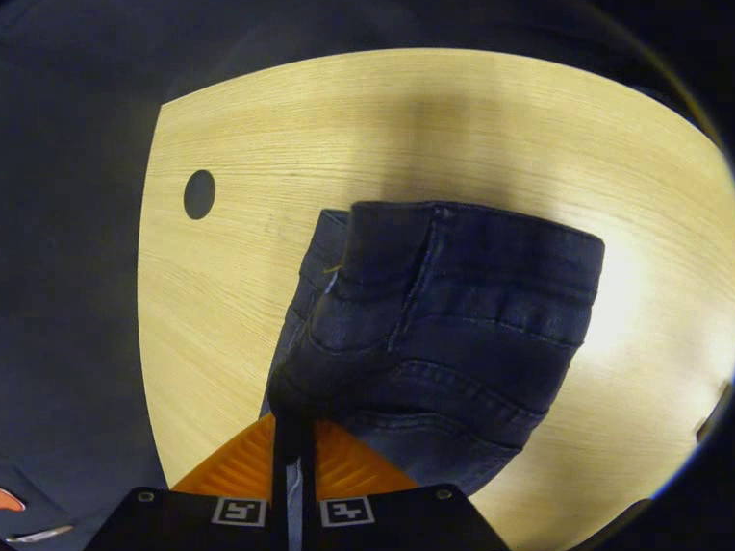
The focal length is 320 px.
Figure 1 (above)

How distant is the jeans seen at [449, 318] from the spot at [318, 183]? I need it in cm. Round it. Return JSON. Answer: {"value_cm": 13}
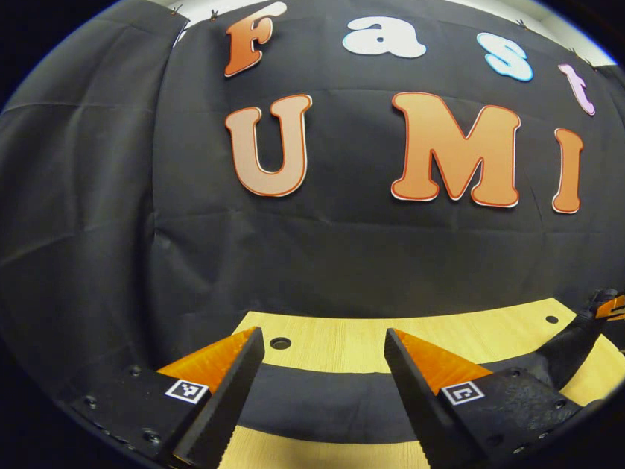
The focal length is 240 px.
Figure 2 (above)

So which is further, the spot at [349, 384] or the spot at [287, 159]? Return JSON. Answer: {"value": "spot at [287, 159]"}
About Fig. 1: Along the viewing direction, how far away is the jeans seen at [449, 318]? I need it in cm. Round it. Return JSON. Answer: {"value_cm": 15}
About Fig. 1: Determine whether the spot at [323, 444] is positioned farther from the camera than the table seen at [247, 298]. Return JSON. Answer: {"value": false}
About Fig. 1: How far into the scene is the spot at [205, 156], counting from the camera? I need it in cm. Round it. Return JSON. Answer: {"value_cm": 24}
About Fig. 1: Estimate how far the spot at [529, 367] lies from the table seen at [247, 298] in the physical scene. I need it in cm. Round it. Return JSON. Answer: {"value_cm": 21}
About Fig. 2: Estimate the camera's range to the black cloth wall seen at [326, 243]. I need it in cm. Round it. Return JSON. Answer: {"value_cm": 60}
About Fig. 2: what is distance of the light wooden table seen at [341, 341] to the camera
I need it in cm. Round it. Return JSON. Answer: {"value_cm": 55}
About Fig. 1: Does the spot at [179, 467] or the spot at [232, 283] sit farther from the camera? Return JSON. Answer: {"value": "spot at [179, 467]"}
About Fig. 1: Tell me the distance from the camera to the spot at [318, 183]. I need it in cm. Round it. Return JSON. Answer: {"value_cm": 20}
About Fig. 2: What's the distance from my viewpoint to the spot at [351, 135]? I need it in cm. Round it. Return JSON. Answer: {"value_cm": 52}
